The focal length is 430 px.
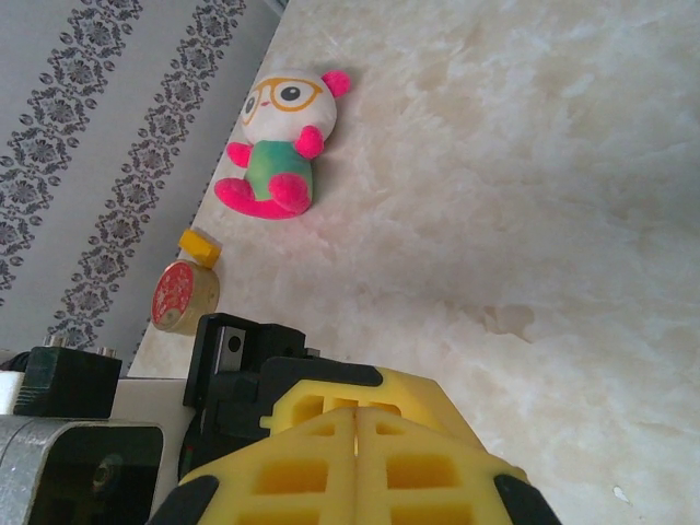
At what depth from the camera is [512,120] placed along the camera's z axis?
384mm

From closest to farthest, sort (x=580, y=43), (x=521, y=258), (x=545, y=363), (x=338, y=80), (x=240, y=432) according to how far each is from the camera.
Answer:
(x=240, y=432) < (x=545, y=363) < (x=521, y=258) < (x=580, y=43) < (x=338, y=80)

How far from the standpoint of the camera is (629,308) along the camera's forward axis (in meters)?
0.286

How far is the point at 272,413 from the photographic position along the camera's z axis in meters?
0.135

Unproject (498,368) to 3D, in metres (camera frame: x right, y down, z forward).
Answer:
(0.113, 0.077, 0.327)

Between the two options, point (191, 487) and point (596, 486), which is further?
point (596, 486)

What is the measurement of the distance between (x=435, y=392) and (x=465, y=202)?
0.281m

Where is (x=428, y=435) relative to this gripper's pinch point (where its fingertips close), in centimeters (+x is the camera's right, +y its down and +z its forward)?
(1.3, -0.5, -1.7)

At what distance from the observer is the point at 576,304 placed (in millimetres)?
307

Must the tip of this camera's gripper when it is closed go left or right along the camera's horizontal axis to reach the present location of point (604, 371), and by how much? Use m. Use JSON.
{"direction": "right", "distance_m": 0.169}

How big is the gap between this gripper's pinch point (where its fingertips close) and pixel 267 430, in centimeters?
5.3

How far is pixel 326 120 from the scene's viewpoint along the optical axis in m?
0.492

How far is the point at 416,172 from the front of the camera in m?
0.433

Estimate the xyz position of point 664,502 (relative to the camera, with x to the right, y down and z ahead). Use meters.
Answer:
(0.182, 0.136, 0.247)

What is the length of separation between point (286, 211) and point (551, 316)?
0.997 feet

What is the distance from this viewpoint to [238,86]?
749mm

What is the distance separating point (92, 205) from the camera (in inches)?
24.69

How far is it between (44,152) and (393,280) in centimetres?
50.8

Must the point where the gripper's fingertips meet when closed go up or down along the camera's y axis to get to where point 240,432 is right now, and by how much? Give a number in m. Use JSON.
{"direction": "down", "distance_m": 0.019}

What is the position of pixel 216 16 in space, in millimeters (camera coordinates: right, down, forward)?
(-219, -408, 695)

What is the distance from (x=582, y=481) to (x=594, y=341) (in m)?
0.091

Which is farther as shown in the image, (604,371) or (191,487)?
(604,371)

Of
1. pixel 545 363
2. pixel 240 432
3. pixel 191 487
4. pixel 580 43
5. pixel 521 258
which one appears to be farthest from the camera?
pixel 580 43

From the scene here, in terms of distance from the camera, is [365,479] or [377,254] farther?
[377,254]

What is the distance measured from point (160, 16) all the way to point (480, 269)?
0.610m

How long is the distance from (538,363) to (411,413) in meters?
0.225

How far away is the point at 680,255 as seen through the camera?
0.913ft
